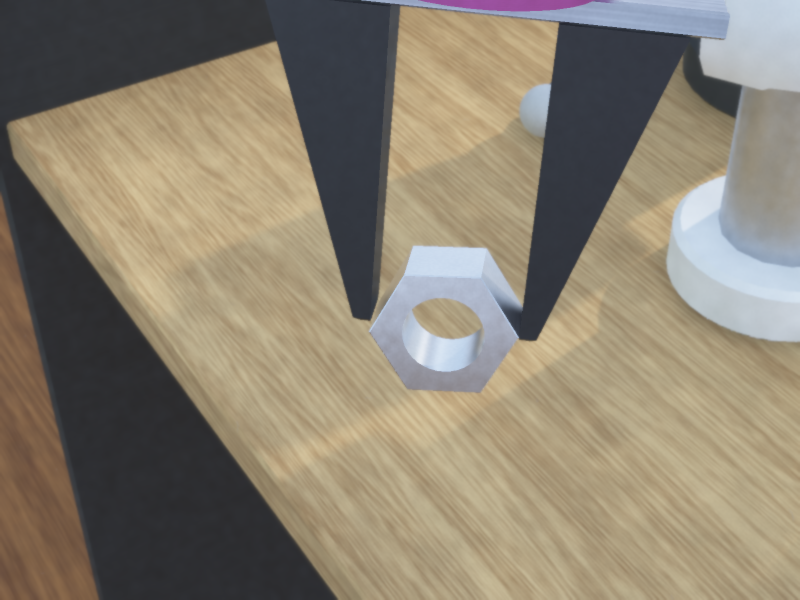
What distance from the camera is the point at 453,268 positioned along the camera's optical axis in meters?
0.32

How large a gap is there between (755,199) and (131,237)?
359mm

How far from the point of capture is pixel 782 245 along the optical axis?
0.71 m

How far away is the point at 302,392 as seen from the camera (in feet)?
2.27

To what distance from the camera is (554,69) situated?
294 millimetres

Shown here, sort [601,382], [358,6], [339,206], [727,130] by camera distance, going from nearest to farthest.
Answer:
[358,6], [339,206], [601,382], [727,130]

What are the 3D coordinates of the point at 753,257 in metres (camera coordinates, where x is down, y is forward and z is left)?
(-0.023, 0.719, -0.190)

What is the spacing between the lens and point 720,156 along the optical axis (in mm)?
857

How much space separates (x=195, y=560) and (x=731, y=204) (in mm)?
712

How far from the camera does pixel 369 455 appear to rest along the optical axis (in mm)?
658

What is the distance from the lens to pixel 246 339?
725 millimetres

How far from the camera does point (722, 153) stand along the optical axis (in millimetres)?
860

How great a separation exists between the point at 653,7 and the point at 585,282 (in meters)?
0.48

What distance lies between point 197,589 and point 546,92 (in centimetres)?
65.4

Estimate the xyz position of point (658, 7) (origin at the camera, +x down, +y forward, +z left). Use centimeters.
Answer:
(-6.2, 28.6, -5.5)

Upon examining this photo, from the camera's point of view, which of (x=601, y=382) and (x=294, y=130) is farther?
(x=294, y=130)

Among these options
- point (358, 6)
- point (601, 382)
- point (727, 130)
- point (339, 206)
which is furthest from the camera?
point (727, 130)

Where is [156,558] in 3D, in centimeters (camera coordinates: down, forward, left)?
(23.6, 122.0, 22.2)

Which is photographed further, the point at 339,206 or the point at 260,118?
the point at 260,118

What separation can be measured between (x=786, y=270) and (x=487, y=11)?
0.46 meters

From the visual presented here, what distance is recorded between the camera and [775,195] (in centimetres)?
68.9

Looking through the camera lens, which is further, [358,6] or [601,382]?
[601,382]
